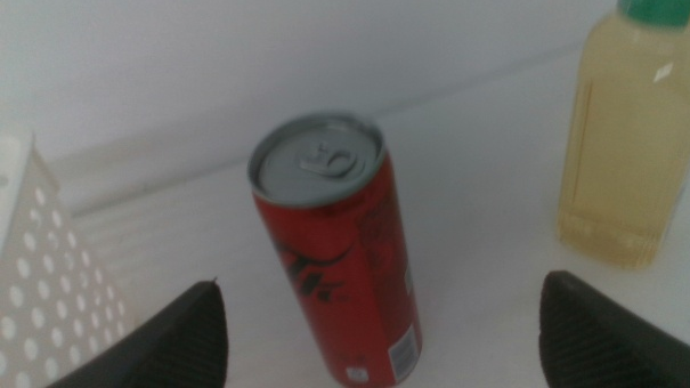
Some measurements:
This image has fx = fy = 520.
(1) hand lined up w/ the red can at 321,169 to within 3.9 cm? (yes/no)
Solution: yes
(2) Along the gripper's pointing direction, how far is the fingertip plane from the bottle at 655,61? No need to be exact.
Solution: 14 cm
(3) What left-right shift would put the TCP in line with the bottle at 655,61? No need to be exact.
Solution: right: 13 cm
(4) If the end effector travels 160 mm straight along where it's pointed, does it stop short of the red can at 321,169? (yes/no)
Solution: no
